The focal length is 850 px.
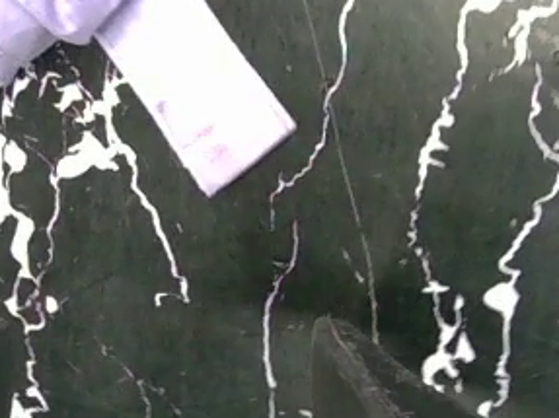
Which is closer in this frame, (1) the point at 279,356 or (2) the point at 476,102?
(2) the point at 476,102

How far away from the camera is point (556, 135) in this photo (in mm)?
190

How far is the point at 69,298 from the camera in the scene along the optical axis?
236 millimetres

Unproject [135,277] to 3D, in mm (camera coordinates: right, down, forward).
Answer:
(-40, 19, 228)

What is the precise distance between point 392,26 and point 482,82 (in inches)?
0.94

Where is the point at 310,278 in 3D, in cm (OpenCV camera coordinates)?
(0.7, 1.8, 21.2)

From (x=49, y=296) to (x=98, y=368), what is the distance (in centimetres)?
2.5

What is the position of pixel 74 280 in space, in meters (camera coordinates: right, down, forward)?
(-0.058, 0.020, 0.235)

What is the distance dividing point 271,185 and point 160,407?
71 mm

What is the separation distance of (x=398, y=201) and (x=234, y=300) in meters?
0.05

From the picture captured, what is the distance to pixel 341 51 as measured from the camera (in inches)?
7.94

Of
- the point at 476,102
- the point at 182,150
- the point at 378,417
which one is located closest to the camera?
the point at 378,417

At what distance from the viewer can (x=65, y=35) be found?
19.8cm

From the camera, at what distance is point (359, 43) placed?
0.656ft

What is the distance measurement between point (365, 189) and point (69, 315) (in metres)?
0.09

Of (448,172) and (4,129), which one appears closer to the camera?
(448,172)

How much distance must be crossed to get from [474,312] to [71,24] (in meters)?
0.12

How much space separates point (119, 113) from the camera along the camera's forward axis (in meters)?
0.22

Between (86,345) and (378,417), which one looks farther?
(86,345)

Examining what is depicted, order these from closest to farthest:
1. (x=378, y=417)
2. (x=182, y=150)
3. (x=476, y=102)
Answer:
(x=378, y=417)
(x=476, y=102)
(x=182, y=150)

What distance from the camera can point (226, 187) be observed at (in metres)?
0.22

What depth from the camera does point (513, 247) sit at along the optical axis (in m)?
0.20

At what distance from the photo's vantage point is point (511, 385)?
20.1 centimetres
